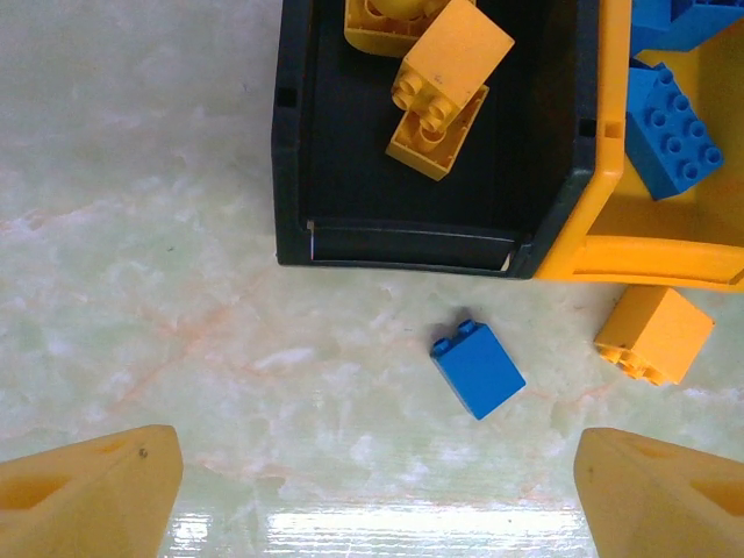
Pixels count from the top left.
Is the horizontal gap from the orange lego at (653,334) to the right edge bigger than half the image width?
no
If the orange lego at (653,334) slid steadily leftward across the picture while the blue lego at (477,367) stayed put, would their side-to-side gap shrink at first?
yes
